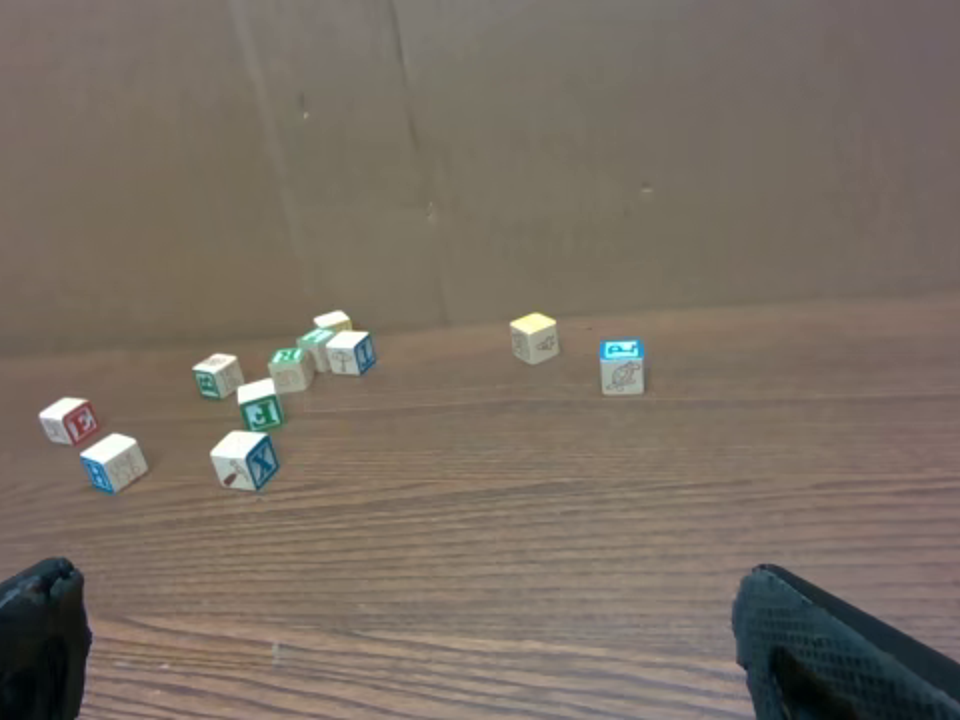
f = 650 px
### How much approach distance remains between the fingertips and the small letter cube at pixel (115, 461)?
12.9 inches

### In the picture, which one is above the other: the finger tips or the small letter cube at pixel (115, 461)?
the small letter cube at pixel (115, 461)

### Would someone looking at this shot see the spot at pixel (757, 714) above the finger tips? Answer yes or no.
no

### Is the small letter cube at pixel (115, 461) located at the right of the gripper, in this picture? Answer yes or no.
no

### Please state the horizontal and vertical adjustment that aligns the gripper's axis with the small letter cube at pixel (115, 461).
left 9.1 inches, down 7.7 inches

